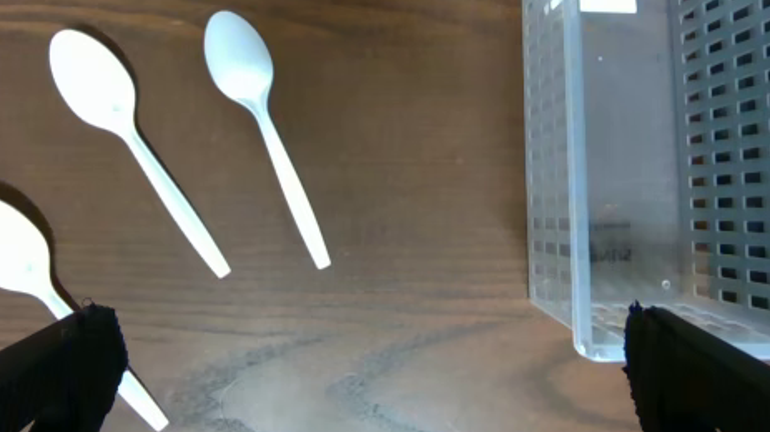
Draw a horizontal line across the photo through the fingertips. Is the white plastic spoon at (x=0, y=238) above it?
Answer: Yes.
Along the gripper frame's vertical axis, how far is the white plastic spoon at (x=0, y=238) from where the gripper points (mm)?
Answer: It's 104 mm down in the gripper's frame.
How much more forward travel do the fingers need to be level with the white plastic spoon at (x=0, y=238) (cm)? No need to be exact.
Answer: Roughly 17 cm.
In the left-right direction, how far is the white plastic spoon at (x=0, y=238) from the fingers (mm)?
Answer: About 203 mm to the left.
